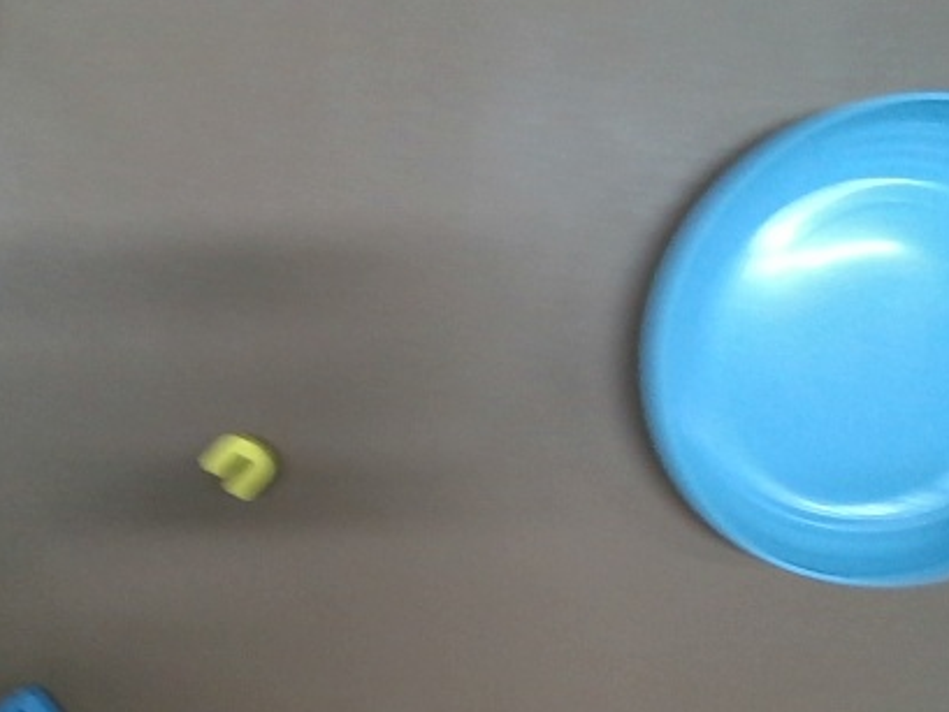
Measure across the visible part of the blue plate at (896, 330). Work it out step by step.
Physical span ≈ 19.6 cm
Edge pixels: (893, 98), (893, 585)
Span in the image = 585 − 98 = 487 px
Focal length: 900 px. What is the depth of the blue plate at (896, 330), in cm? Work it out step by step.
Depth = focal length × physical span / span in the image = 900 × 19.6 / 487 = 36.2 cm
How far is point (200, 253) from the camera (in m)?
0.386
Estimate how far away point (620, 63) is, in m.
0.358
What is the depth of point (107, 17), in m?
0.365
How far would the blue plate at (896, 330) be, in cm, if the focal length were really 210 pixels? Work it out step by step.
Depth = focal length × physical span / span in the image = 210 × 19.6 / 487 = 8.5 cm
